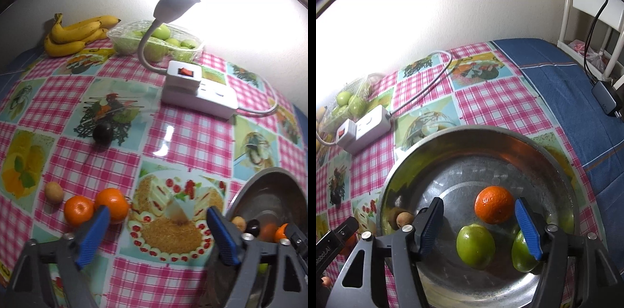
Q1. Depth to pixel (595, 122), please.
A1. 7.0 inches

Q2. Let me check the distance from the tangerine at (494, 205) to pixel (531, 256).
A2. 2.5 inches

Q3. Compute the depth of the metal bowl at (479, 147) in camera coordinates.
A3. 6.9 inches

Q4. please estimate depth for the tangerine at (494, 205)
A4. 4.9 inches

Q5. Out of pixel (597, 172) and pixel (441, 213), which one is the farther away?
A5. Pixel (597, 172)

Q6. Quick one: pixel (403, 49) or pixel (531, 256), which is farther out from the camera?
A6. Pixel (403, 49)

Q7. How far off is pixel (503, 237) from whoever took this picture?
A7. 5.6 inches

